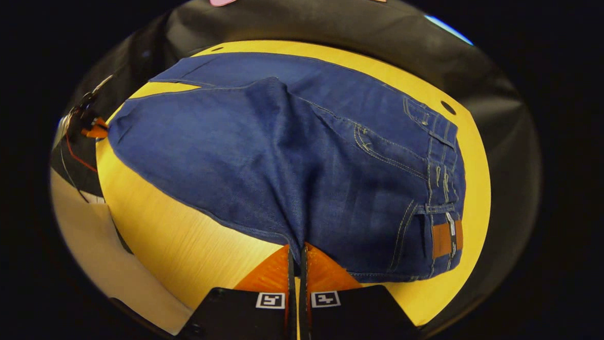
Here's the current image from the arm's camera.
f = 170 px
<question>The surface at (181, 217) is how far from the camera?</question>
<answer>161mm from the camera.</answer>
<question>what is distance of the surface at (282, 239) to the camera</question>
<answer>That's 146mm.</answer>
<question>what depth is the surface at (237, 176) at</question>
<answer>175mm.</answer>
<question>Estimate the real-world distance between the surface at (237, 176) and the jeans located at (296, 160).</question>
<answer>~69mm</answer>
<question>distance the surface at (347, 184) and the surface at (282, 239)</question>
<answer>The distance is about 95mm.</answer>
